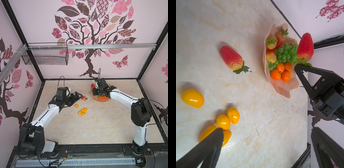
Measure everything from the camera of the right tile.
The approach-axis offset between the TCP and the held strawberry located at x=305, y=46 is 143 mm.
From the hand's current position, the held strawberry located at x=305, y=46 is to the right.
